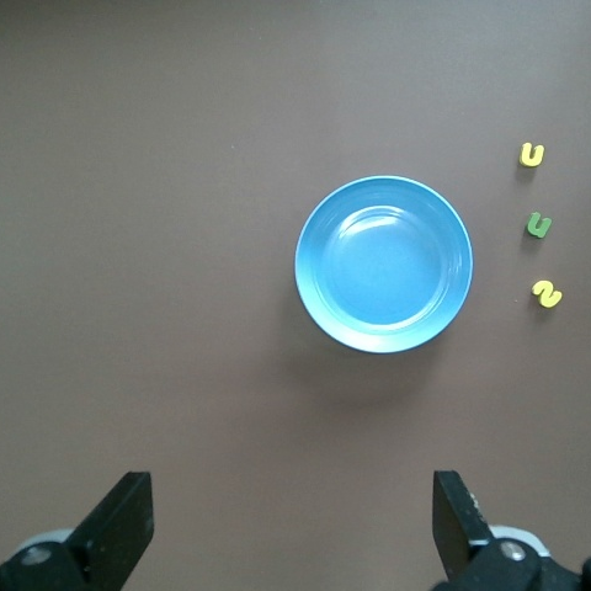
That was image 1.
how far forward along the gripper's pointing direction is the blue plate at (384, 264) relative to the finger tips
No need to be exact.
Roughly 39 cm.
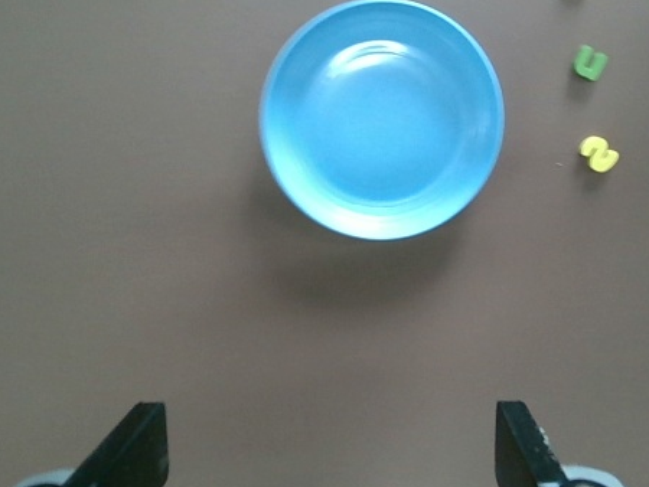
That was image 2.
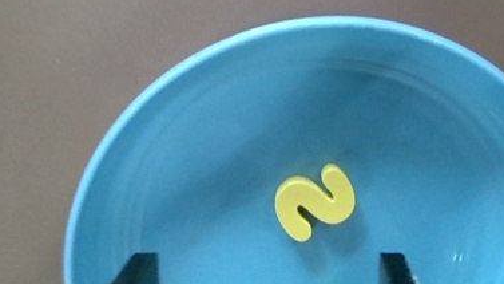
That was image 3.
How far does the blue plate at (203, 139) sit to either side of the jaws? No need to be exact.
Maybe 3 cm left.
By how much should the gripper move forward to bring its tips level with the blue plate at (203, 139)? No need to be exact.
4 cm along the approach axis.
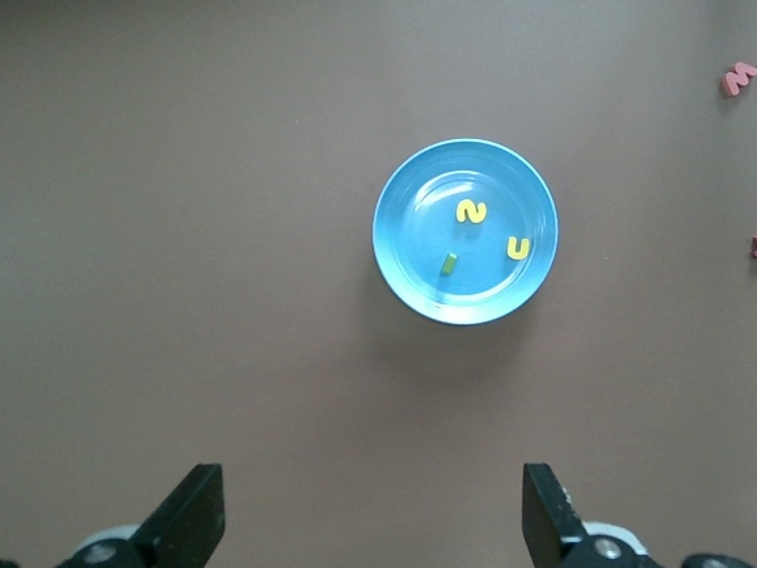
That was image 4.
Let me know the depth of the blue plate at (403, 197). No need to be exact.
The camera is 55 cm from the blue plate at (403, 197).
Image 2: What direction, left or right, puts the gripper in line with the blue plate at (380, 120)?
Right, no doubt.
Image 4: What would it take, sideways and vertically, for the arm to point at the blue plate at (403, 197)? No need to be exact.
Shift 1 cm right and 12 cm up.
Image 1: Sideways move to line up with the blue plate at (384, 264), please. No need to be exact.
8 cm right, more or less.
